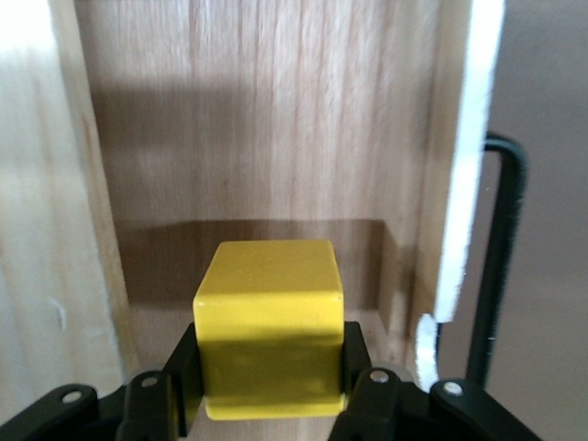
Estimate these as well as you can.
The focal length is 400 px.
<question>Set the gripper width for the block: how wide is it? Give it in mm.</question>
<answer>about 50 millimetres</answer>
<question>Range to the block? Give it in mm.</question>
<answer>about 132 millimetres</answer>
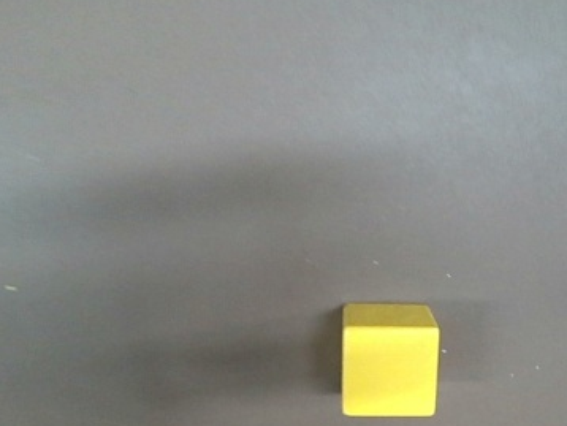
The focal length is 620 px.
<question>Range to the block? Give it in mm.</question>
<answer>about 329 millimetres</answer>
